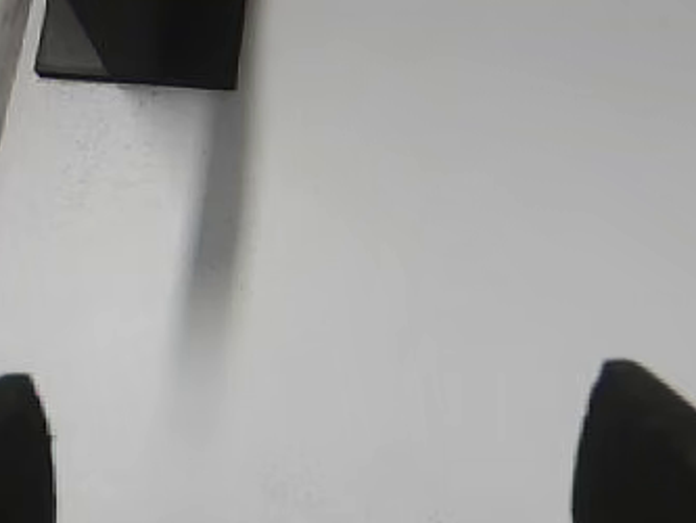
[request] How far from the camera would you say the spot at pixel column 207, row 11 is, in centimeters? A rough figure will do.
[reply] 40 cm
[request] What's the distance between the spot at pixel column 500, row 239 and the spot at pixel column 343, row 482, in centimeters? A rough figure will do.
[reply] 10 cm
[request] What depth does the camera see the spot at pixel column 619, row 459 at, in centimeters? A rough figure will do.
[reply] 11 cm
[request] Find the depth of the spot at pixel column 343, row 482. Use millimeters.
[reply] 356 mm
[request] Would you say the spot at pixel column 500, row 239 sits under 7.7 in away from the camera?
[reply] no
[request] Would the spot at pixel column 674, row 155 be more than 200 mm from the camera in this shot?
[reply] yes
